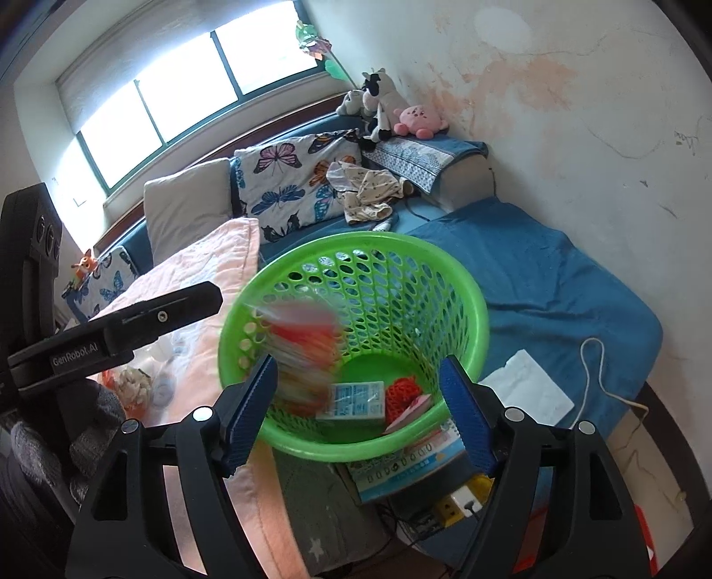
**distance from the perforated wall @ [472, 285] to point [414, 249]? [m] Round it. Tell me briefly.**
I get 0.09m.

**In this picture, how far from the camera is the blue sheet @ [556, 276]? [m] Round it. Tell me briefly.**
It's roughly 0.54m from the lens.

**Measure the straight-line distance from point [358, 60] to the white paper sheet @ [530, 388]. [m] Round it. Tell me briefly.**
About 1.64m apart.

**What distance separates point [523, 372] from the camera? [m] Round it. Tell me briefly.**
That's 0.43m.

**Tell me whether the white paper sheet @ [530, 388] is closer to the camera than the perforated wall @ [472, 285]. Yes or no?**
No

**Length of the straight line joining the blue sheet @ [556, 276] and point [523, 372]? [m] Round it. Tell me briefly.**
Around 0.27m, point to point.

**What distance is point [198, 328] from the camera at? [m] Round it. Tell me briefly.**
About 0.33m.

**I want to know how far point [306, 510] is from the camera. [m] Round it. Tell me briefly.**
0.19m.

